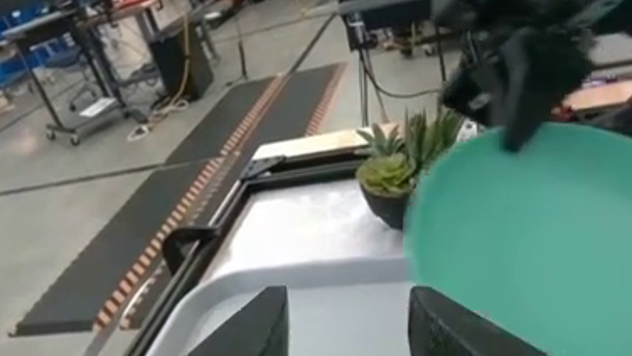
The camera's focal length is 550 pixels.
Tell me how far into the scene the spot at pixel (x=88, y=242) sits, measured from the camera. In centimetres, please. 348.4 cm
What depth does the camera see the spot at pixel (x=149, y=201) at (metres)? 3.764 m
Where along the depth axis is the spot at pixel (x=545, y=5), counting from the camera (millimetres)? 397 mm
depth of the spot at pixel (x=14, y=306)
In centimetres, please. 300.6 cm
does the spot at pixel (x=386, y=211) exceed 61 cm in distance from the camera Yes
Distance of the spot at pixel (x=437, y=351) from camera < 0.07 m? No
